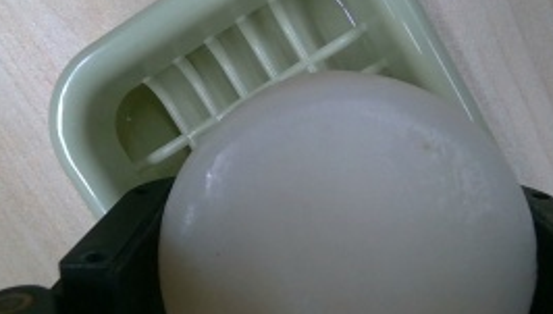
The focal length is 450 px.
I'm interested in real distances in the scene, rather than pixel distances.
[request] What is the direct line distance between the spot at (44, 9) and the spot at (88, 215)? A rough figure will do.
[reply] 6 cm.
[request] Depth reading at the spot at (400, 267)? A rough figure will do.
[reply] 7 cm.
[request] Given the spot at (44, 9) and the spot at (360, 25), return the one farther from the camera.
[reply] The spot at (44, 9).
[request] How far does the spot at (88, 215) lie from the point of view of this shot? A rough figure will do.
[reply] 14 cm.
